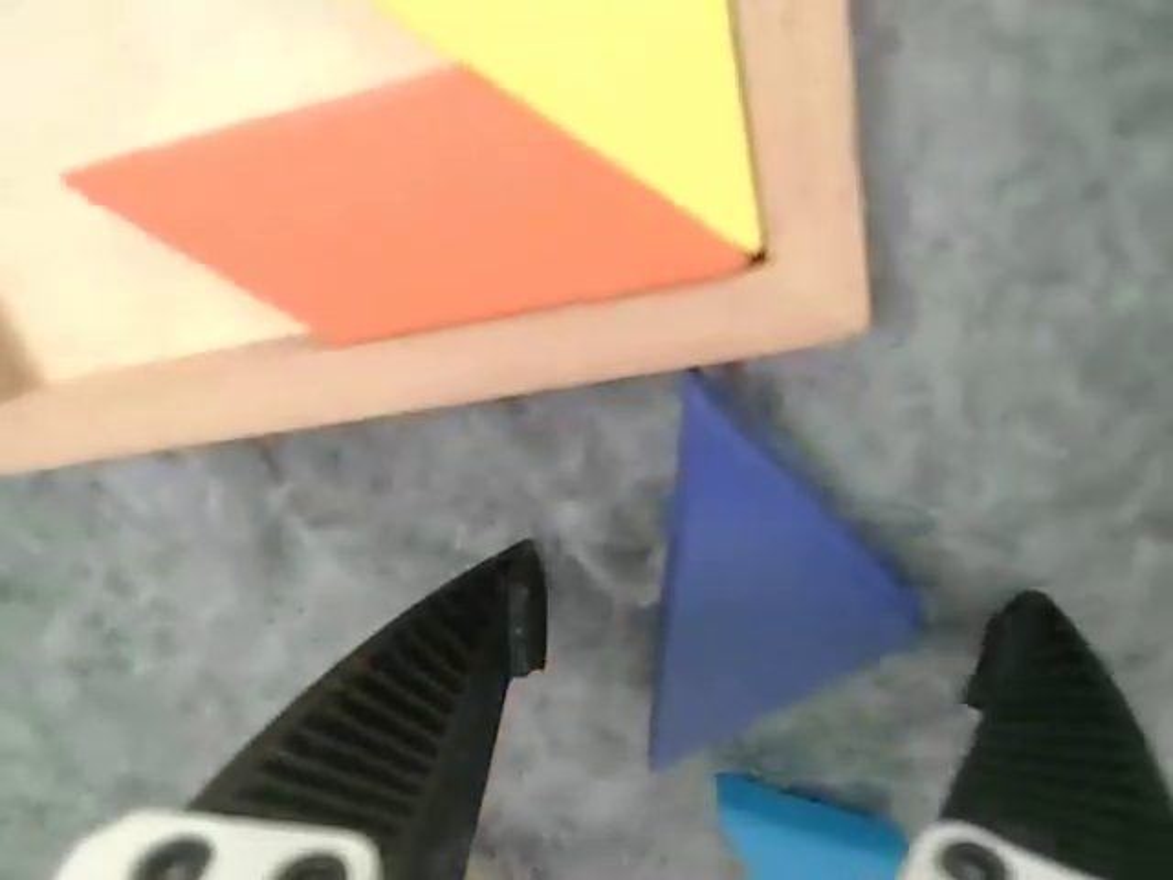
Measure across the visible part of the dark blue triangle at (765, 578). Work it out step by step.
True span ≈ 3.3 cm
Edge pixels: (666, 569), (913, 593)
Span in pixels = √((913 - 666)² + (593 - 569)²) = 248 px
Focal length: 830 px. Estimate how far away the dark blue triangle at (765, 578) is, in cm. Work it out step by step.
Depth = focal length · true span / span in pixels = 830 · 3.3 / 248 = 11.0 cm
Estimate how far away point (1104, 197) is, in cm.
9.1
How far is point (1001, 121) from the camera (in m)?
0.089
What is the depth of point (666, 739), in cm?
13.5
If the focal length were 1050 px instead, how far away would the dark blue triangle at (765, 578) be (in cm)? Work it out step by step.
Depth = focal length · true span / span in pixels = 1050 · 3.3 / 248 = 14.0 cm
